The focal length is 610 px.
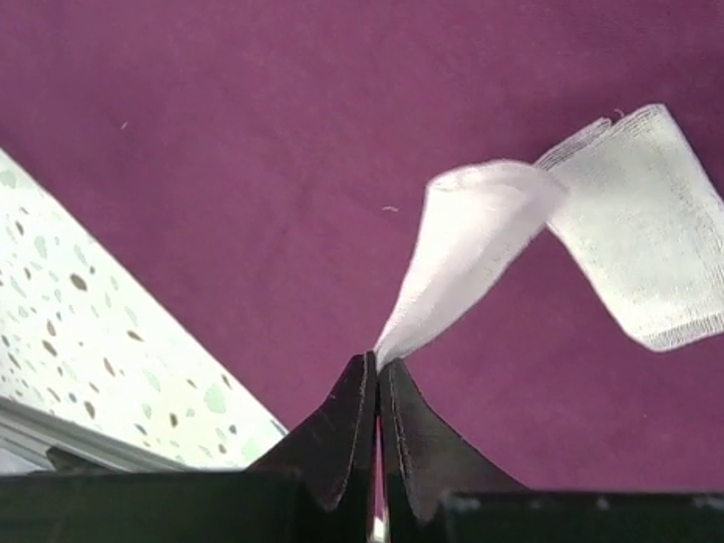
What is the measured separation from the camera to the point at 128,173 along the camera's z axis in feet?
1.105

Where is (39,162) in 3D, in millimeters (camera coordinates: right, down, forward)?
(-200, -67, 388)

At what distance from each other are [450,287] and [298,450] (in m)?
0.063

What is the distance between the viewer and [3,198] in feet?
1.482

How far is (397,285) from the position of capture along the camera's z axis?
258 mm

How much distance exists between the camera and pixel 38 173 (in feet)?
1.298

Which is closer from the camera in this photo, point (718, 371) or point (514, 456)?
point (718, 371)

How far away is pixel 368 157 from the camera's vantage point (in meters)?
0.236

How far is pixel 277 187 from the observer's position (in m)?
0.273

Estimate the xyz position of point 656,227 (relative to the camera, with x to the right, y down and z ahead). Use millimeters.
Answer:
(88, -13, 179)

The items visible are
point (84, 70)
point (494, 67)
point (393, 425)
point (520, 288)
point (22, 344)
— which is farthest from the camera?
point (22, 344)

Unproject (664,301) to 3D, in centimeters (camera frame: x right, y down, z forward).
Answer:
(9.5, 0.9, 18.7)

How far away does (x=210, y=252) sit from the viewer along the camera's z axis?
0.327 meters

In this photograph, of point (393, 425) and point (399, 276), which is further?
point (399, 276)

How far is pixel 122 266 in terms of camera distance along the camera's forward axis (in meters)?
0.390

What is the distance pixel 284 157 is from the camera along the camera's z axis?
0.262 meters

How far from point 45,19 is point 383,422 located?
1.010 ft

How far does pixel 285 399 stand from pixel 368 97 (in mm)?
193

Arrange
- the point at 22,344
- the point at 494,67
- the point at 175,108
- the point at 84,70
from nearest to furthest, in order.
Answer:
1. the point at 494,67
2. the point at 175,108
3. the point at 84,70
4. the point at 22,344

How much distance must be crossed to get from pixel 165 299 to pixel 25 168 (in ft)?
0.426

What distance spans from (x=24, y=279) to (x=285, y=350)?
0.294 meters

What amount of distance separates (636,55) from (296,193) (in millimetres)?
147

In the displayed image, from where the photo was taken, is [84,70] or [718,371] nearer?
[718,371]
